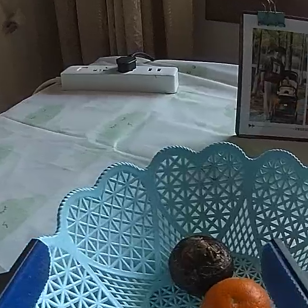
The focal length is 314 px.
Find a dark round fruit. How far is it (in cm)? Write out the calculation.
Pixel: (200, 264)
Endpoints: (172, 281), (224, 245)
Apparent size = √((224 − 172)² + (281 − 245)²) = 63 px
True size ≈ 3.9 cm
Depth = focal length × true size / apparent size = 314 × 3.9 / 63 = 19.4 cm
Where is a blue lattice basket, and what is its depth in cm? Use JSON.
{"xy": [207, 184], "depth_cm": 23.0}
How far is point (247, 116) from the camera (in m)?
0.345
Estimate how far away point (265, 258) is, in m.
0.107
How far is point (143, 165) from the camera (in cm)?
30.7
